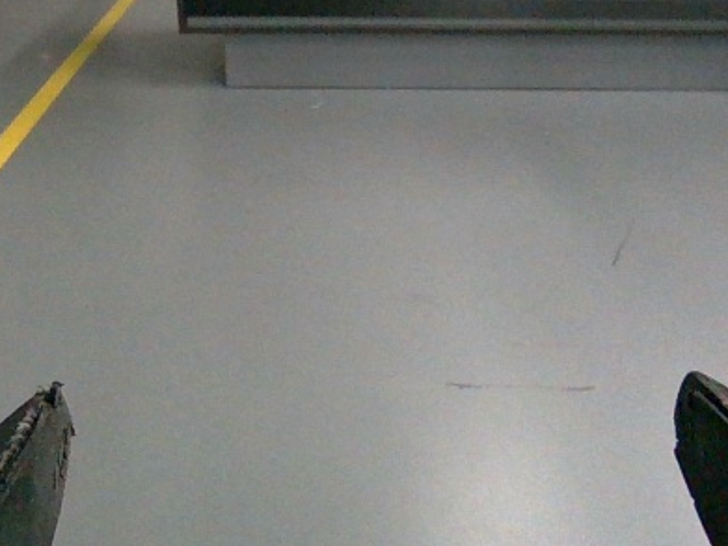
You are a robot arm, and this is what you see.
Let me know the depth of the surface at [49, 511]. In cm, please. Round it. 9
how far is the surface at [30, 457] from the surface at [723, 369] in real life
In cm, please. Round it. 106
Can you tell how far the surface at [471, 401] is from the camera (cm)? Round it. 96
Where along the depth axis is the surface at [30, 457], counting from the camera (cm)? Round it. 9
Give an estimate of the distance between the surface at [49, 511] and the surface at [471, 401]. In cm, please. Round it. 89
How far does the surface at [723, 369] lie from the point of view of this shot (cm)? Round it. 102
How far is the surface at [565, 377] from where the picture was taken (cm)? Round it. 101
